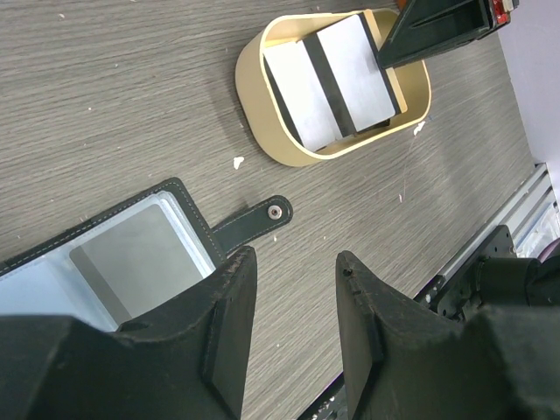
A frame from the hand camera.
Taking depth into account, the spot at pixel [176, 170] and the spot at pixel [388, 312] are 19 cm apart.
In the depth comparison of the spot at pixel [388, 312] and the spot at pixel [332, 403], the closer one is the spot at pixel [388, 312].
The spot at pixel [362, 331] is at a depth of 8 cm.
The image puts the spot at pixel [487, 291] at a depth of 41 cm.
The spot at pixel [3, 66] sits 20 cm from the camera.
